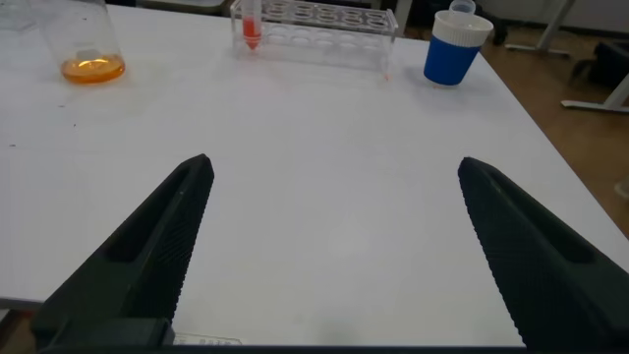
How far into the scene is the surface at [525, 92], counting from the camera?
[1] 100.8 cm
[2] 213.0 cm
[2] 213.0 cm
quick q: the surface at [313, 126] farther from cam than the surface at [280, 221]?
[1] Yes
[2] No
[1] Yes
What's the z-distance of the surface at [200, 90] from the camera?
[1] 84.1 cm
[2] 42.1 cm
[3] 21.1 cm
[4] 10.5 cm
[2] 42.1 cm
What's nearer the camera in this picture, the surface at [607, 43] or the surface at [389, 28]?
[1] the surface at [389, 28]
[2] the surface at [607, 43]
[1] the surface at [389, 28]
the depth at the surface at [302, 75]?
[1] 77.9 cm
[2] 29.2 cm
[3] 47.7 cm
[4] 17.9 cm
[3] 47.7 cm
